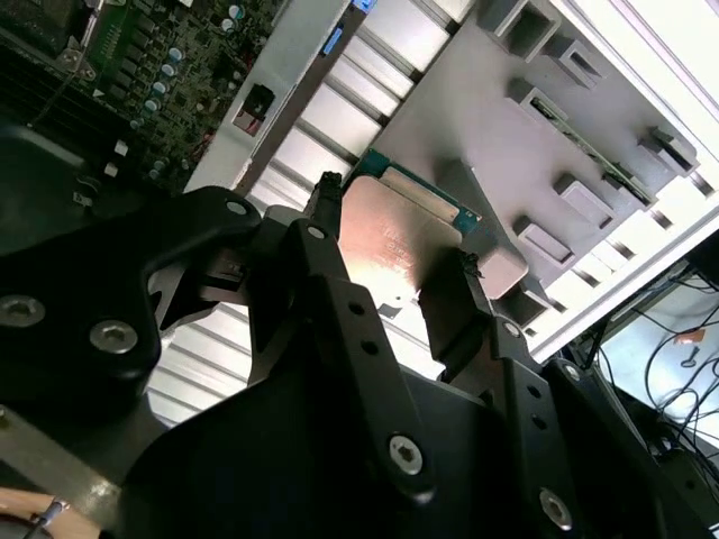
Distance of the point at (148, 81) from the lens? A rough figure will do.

306 mm from the camera.

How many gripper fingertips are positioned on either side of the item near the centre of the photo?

There are two fingertips, one on each side of the item.

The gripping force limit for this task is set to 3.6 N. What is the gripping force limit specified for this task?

3.6 N

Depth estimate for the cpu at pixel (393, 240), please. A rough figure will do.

The depth is 146 mm.

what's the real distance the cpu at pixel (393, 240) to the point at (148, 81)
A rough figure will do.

approx 254 mm

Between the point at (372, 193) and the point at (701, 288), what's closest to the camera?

The point at (372, 193) is nearer the lens.

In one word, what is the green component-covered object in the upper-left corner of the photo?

Motherboard

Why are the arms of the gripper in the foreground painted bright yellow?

The arms of the gripper are black, not bright yellow.

